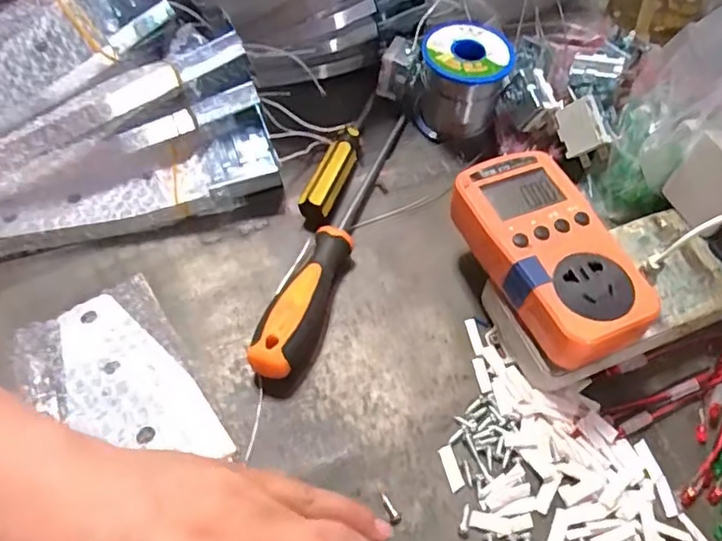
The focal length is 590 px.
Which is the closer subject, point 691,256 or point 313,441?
point 313,441

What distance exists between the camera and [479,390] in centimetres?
33.4

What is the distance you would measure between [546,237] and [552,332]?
0.054 m

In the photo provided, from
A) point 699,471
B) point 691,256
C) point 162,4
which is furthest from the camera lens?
point 162,4

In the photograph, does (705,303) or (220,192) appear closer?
(705,303)

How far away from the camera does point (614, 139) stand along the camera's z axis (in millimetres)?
405

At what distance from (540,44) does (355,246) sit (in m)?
0.207

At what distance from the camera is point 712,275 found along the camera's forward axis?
0.347 metres

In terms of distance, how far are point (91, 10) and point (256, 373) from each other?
0.256 m

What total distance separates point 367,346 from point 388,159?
149 mm

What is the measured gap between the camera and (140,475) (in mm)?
230

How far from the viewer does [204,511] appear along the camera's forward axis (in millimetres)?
218

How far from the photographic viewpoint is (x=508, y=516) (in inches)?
11.57

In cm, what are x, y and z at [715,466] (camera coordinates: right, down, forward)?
(19.3, 10.7, 30.8)

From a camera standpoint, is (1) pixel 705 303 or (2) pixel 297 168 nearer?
(1) pixel 705 303

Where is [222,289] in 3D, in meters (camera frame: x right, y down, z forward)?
(-0.085, 0.012, 0.371)

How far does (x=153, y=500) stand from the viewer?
0.220 m

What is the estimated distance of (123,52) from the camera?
39.7 centimetres

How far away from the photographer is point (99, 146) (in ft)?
1.228

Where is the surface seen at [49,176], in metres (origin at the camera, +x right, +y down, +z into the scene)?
(-0.186, -0.056, 0.371)

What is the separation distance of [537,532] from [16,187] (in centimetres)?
35.5

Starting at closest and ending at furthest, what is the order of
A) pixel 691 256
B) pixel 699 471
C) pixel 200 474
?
pixel 200 474
pixel 699 471
pixel 691 256

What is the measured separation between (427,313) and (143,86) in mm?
221
